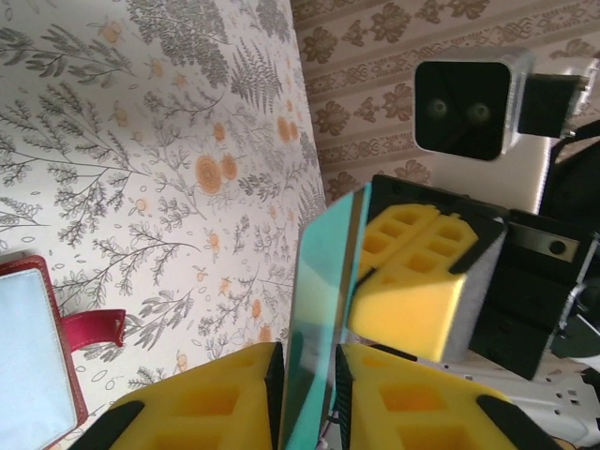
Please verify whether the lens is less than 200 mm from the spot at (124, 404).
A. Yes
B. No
A

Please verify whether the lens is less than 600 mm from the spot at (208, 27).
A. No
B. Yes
B

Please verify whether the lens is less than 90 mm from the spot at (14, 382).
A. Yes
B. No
B

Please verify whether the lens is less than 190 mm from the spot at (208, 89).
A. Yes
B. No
B

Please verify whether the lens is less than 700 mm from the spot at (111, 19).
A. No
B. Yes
B

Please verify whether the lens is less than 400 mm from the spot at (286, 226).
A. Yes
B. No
B

